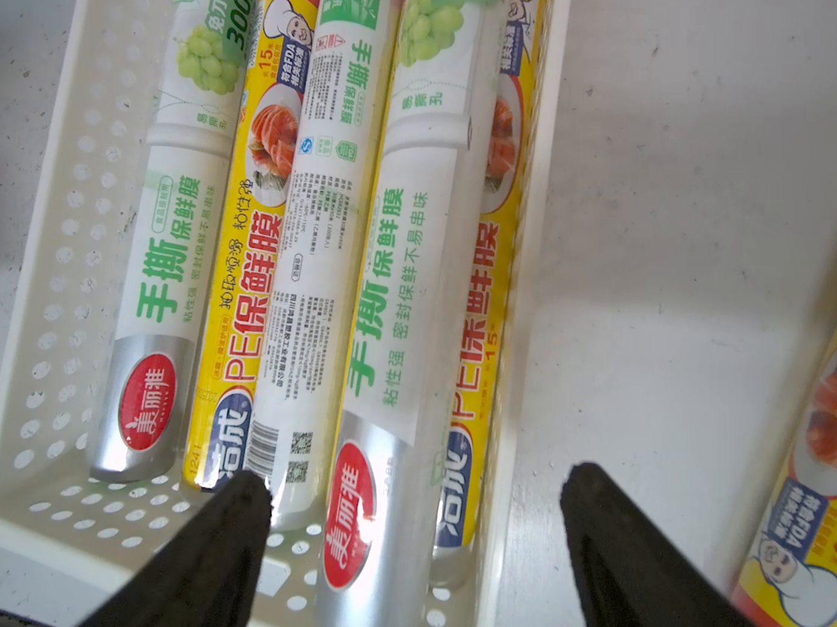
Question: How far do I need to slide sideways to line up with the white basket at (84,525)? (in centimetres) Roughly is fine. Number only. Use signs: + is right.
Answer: -16

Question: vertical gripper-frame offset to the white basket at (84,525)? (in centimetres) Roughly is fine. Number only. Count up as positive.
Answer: -12

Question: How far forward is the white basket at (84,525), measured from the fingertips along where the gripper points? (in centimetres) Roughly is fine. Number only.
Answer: 7

